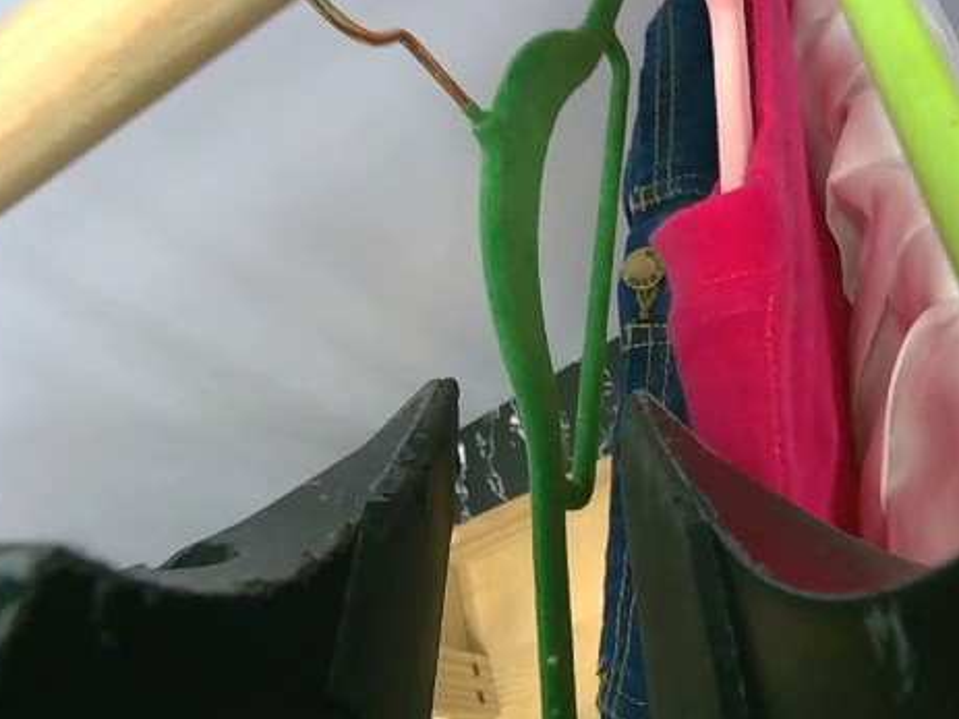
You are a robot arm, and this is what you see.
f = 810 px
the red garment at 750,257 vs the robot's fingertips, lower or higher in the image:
higher
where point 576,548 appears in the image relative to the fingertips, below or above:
below
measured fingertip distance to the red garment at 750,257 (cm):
5
